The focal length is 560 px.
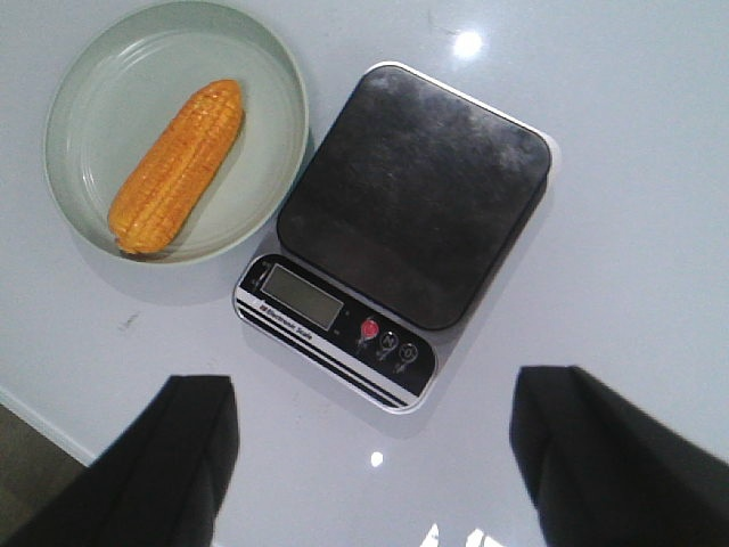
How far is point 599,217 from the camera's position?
37.9cm

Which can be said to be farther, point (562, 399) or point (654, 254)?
point (654, 254)

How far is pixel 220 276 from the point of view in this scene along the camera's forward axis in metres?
0.41

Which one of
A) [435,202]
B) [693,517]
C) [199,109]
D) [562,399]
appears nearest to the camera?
[693,517]

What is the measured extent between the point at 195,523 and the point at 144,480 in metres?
0.01

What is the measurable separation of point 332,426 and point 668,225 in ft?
0.85

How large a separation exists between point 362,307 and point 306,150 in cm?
12.8

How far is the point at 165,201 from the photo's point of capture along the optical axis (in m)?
0.38

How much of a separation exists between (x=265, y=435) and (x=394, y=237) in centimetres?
16.3

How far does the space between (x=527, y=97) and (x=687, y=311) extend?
0.18 m

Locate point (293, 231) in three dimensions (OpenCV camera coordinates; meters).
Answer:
(-0.044, -0.019, 0.366)

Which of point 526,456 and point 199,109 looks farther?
point 199,109

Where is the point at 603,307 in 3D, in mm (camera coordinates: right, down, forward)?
(158, 31, 369)

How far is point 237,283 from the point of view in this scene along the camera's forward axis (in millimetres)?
380

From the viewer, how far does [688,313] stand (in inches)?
14.23

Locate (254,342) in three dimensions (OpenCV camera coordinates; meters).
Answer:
(-0.076, 0.058, 0.398)

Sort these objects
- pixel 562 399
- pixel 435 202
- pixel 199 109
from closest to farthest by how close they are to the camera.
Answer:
1. pixel 562 399
2. pixel 435 202
3. pixel 199 109

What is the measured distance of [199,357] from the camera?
0.40 metres

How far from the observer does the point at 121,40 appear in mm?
426

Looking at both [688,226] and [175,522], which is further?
[688,226]

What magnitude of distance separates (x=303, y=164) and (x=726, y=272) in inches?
11.47

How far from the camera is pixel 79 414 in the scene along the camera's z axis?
40.8cm

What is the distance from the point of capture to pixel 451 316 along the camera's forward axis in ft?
1.12
